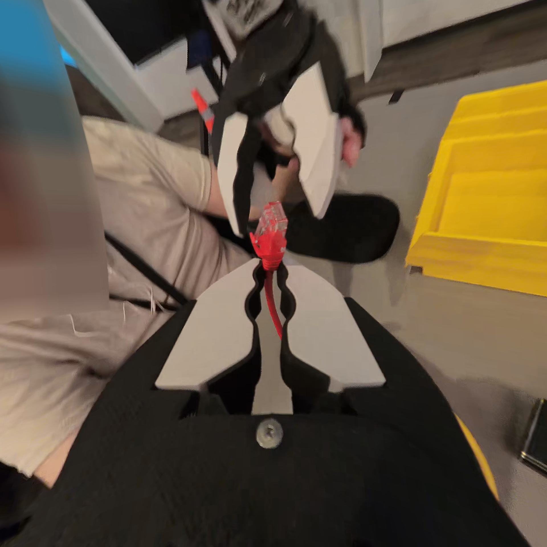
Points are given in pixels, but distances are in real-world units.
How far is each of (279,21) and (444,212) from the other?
0.299 meters

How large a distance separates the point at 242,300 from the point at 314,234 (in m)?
0.305

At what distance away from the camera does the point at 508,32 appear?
1562 mm

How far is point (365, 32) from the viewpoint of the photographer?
5.888 feet

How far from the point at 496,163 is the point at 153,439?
46.1cm

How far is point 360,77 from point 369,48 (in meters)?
0.219

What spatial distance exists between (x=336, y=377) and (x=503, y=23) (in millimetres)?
2896

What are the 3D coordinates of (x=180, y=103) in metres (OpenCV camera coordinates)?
(-1.295, -2.373, 3.204)

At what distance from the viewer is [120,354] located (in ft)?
1.115

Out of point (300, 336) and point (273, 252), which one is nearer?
point (300, 336)

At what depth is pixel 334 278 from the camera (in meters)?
0.344

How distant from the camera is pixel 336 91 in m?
0.126

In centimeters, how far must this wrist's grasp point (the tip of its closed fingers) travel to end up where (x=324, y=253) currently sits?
23.1

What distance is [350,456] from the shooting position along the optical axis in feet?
0.153

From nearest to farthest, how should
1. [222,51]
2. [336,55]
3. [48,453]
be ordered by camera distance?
1. [336,55]
2. [48,453]
3. [222,51]

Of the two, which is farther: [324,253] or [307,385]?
[324,253]

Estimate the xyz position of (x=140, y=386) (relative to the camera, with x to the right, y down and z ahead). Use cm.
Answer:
(-3.7, 3.1, 6.4)

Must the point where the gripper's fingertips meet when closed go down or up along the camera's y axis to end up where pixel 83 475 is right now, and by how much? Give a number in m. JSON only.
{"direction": "down", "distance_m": 0.048}

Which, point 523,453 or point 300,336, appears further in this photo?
point 523,453

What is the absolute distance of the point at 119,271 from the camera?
1.113 feet

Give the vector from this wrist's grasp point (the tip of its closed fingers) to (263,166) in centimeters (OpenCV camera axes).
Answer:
(-0.7, -8.4, 4.9)

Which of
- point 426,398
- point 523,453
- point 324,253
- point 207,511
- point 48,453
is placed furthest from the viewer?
point 324,253

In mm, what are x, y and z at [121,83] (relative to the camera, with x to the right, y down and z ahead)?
(-1982, -2475, 2986)

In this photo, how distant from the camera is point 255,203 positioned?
7.46 inches

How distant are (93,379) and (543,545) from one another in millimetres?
455

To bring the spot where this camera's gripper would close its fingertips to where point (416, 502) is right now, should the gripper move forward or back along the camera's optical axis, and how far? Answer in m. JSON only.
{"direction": "back", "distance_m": 0.104}

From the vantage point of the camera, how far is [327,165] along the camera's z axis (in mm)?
125
